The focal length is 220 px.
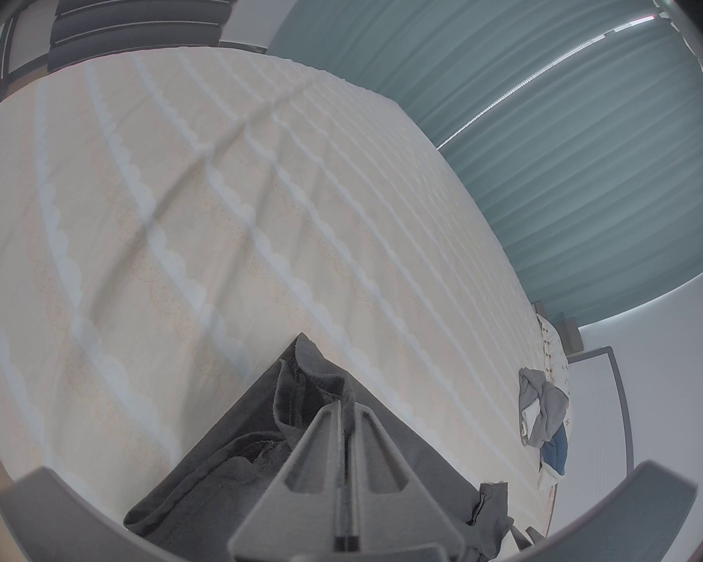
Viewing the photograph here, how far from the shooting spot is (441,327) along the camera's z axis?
0.313 m

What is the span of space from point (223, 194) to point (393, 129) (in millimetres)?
649

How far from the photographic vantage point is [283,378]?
0.432ft

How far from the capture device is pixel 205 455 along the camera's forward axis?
0.293ft

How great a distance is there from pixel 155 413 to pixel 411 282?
1.016ft

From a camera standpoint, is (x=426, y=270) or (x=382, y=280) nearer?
(x=382, y=280)

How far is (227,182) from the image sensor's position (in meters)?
0.183

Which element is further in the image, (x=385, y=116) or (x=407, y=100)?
(x=407, y=100)

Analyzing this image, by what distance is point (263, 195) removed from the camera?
0.666ft

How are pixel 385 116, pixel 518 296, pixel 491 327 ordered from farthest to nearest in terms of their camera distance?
pixel 518 296, pixel 385 116, pixel 491 327

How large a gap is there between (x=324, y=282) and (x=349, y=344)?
0.064 metres

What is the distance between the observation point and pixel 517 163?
1058mm

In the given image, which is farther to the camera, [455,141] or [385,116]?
[455,141]

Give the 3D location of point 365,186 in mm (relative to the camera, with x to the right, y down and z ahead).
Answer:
(23, -152, 335)

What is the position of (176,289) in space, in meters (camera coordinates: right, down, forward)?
(-0.121, 0.004, 0.126)

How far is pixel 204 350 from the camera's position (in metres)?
0.123

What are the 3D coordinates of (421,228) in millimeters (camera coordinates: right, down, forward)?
(133, -100, 401)

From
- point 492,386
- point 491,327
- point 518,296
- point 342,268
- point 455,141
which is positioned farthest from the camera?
point 455,141

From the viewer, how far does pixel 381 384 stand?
203 millimetres

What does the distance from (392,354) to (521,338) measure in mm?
718

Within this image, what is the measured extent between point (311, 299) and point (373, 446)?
146 millimetres

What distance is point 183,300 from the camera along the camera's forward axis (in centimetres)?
12.6

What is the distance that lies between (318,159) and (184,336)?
0.912 ft
